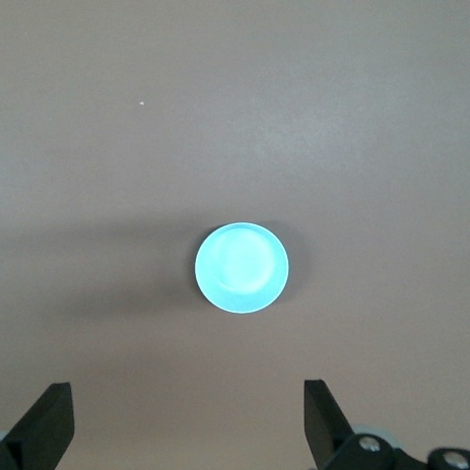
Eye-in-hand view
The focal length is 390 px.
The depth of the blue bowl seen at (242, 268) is 22 inches.
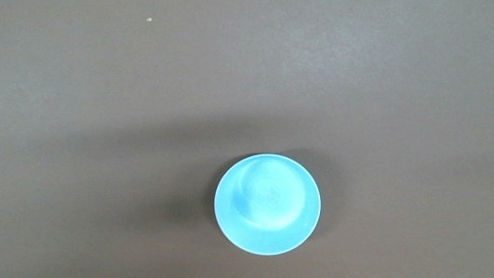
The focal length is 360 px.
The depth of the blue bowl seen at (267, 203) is 18 inches.
